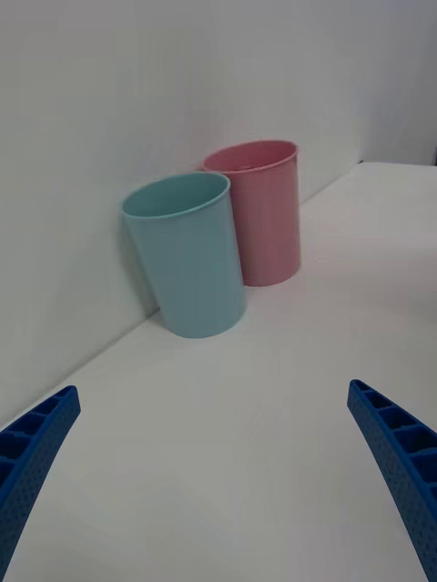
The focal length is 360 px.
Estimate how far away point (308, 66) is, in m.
0.761
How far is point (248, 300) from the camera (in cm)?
64.3
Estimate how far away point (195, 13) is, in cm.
54.4
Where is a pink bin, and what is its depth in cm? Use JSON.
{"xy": [259, 214], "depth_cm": 58.1}
